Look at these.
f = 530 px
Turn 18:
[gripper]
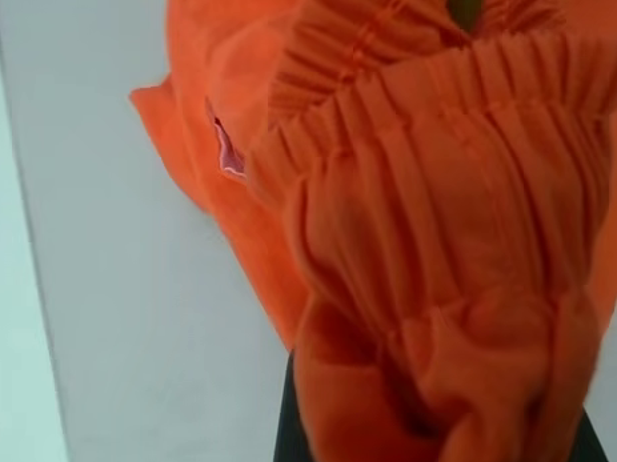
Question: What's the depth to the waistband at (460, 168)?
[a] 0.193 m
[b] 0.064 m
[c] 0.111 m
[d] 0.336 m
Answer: [b] 0.064 m

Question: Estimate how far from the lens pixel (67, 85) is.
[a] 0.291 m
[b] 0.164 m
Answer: [a] 0.291 m

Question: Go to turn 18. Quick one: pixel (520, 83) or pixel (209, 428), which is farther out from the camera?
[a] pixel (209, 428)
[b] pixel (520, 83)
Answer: [a] pixel (209, 428)

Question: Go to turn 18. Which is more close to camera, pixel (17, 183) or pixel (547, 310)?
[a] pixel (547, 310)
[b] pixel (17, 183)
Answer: [a] pixel (547, 310)

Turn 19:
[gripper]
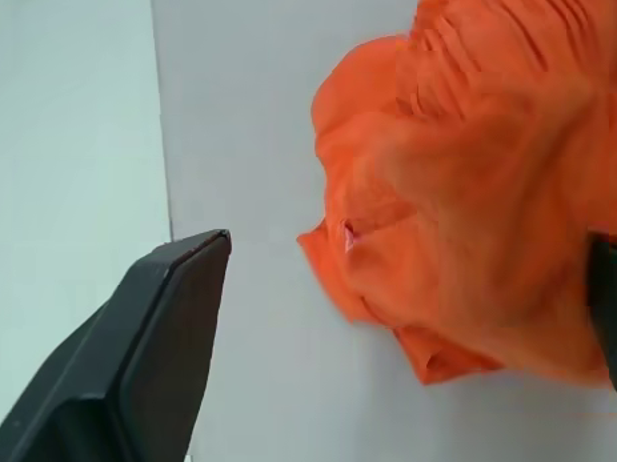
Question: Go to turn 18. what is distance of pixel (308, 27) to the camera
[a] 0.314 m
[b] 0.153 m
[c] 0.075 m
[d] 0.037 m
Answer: [c] 0.075 m

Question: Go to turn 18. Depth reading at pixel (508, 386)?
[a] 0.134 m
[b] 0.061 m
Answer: [b] 0.061 m

